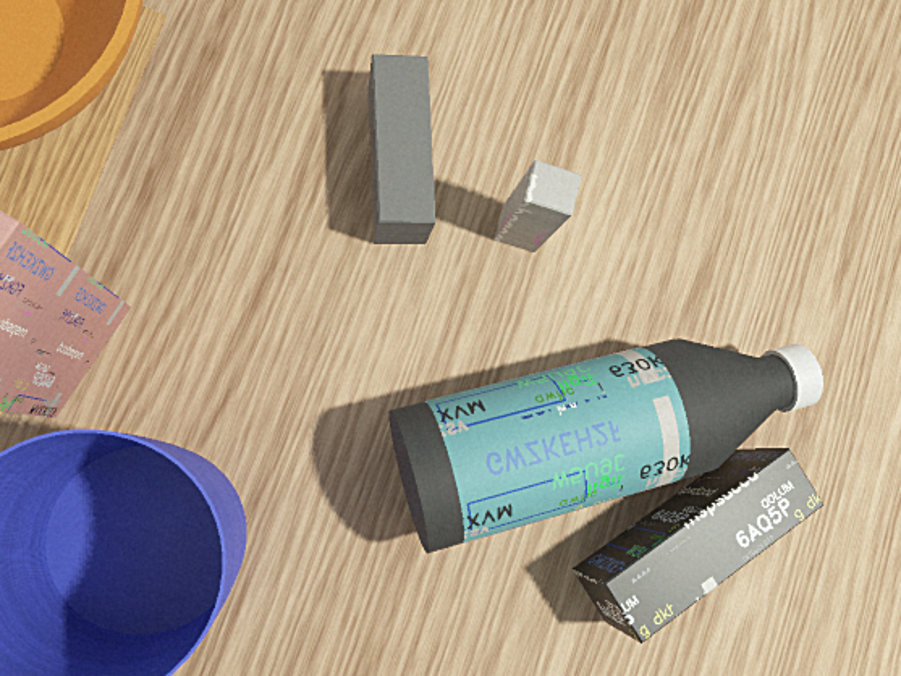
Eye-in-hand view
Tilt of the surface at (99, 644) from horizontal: 87°
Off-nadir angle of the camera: 13°
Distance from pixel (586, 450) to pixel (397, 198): 134 millimetres
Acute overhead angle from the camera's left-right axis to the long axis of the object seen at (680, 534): 33°
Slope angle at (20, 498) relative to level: 88°
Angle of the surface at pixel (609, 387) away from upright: 56°
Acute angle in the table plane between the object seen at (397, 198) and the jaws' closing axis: 87°
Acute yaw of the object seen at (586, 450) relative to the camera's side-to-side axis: 15°
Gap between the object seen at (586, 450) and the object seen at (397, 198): 74 millimetres
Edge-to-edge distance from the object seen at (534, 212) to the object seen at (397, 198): 33 millimetres
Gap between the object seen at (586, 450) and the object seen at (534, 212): 59 millimetres
